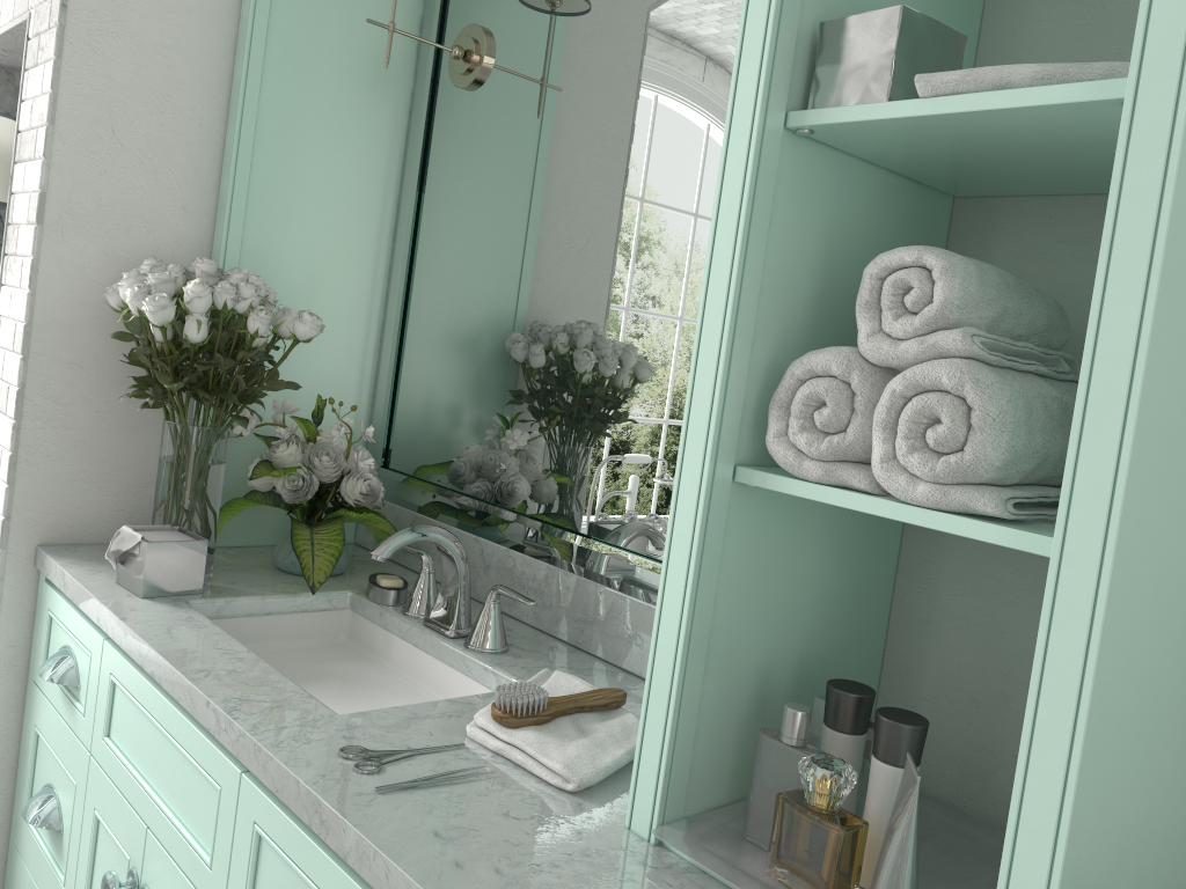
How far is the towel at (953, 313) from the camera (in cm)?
116.3
